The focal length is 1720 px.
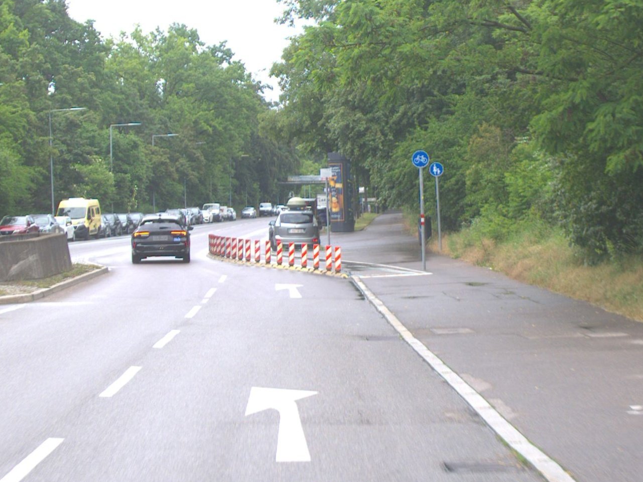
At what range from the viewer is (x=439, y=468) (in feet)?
35.6

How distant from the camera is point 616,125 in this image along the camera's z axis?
82.8 ft

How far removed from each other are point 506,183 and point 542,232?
5014 millimetres

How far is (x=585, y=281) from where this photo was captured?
102ft

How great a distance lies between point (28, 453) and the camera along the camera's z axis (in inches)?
454

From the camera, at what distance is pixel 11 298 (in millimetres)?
31021

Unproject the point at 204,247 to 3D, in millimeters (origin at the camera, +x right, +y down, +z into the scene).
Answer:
(-3471, 198, 51033)

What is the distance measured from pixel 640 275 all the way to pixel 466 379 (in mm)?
13564

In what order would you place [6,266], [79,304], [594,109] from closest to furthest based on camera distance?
[594,109], [79,304], [6,266]

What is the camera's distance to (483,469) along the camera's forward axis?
35.5ft

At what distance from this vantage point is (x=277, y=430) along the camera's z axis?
13.1 m

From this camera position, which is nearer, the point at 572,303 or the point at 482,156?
the point at 572,303

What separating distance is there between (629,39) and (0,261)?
14.2m

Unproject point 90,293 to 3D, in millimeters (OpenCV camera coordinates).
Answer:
(-4619, 1041, 34268)

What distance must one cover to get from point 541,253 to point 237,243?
60.6ft

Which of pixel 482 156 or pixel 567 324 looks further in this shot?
pixel 482 156

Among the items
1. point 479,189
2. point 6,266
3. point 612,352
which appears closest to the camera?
point 612,352

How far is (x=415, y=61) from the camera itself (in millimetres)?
28119

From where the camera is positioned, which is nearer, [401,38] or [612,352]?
[612,352]

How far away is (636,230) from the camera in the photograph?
3427 centimetres

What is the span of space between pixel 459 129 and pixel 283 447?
42.6 metres

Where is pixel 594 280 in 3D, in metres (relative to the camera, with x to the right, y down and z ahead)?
(4.79, 0.69, 30.41)

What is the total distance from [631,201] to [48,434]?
20271 millimetres
